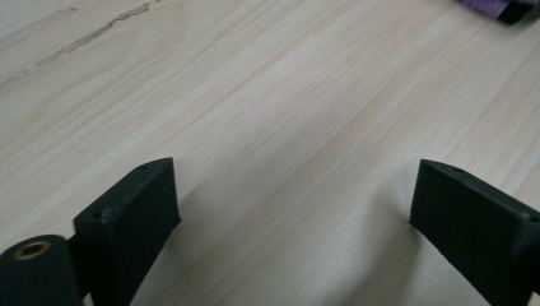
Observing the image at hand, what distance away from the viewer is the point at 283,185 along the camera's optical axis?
0.355 ft

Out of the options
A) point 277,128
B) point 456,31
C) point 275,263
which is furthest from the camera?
point 456,31

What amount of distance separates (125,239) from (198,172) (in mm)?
51

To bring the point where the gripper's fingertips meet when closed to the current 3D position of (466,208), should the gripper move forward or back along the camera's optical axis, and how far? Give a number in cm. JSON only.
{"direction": "back", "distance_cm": 4.5}

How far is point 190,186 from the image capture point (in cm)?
10.8

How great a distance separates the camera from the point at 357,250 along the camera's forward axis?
0.10m

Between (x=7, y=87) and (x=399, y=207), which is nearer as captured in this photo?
(x=399, y=207)

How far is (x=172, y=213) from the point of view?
8.7 centimetres

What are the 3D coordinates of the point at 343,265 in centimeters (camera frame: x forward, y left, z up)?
(9.6, -2.6, -3.9)

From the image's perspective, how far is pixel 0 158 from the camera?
11.2 cm

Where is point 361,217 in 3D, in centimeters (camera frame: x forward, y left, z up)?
(10.3, -3.4, -2.4)

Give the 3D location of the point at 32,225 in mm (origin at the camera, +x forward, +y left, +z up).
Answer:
(101, 88, -27)

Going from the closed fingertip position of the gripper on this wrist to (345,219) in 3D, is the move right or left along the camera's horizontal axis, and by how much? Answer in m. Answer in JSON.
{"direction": "right", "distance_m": 0.019}

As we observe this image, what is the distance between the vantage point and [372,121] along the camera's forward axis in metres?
0.12

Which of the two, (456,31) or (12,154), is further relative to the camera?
(456,31)

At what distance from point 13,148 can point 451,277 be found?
176 mm

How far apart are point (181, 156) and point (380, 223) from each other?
0.08 meters

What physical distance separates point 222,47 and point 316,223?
0.10m

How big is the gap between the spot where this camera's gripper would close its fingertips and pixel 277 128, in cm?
2.0

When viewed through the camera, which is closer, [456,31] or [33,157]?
[33,157]

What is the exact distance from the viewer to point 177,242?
0.10 m

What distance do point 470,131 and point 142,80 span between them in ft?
0.49

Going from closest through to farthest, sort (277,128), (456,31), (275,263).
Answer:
(275,263) → (277,128) → (456,31)

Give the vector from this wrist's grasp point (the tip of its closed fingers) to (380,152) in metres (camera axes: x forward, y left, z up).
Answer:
(0.000, -0.036, 0.008)

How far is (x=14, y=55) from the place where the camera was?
13.4 cm

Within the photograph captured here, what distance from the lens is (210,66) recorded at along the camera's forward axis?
132mm

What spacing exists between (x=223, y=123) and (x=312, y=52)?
57 mm
